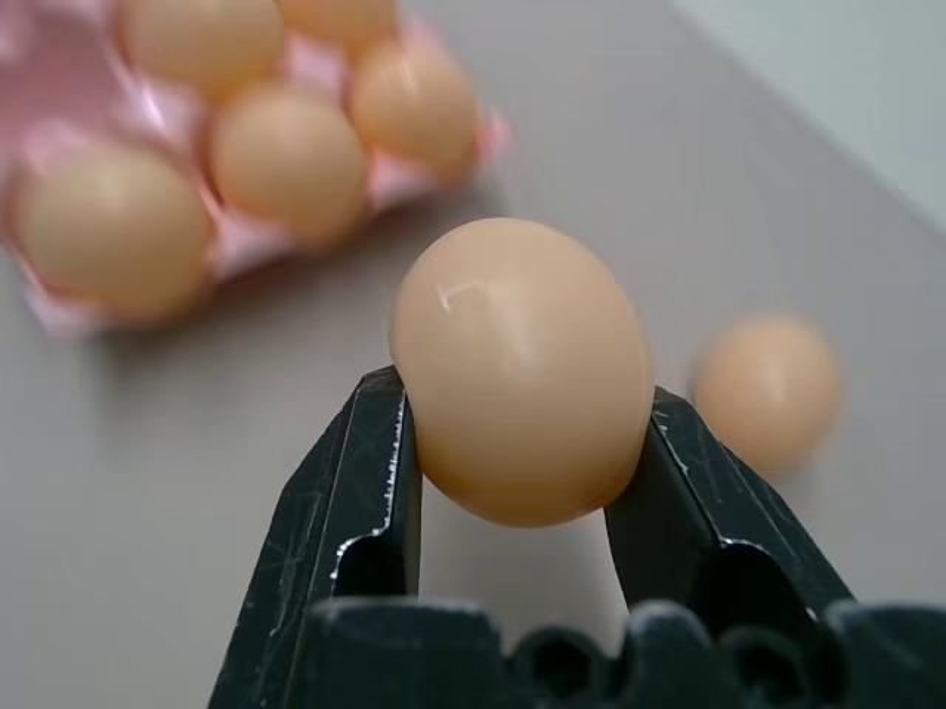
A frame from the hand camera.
Tell me if the smooth tan egg near x=521, y=355 would slide into a 3 inches opening without touching the sides. Format: JSON
Answer:
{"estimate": true}
What's the camera's distance to the smooth tan egg near x=521, y=355? Report lengths in inches. A rough figure will do. Format: JSON
Answer:
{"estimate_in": 3}
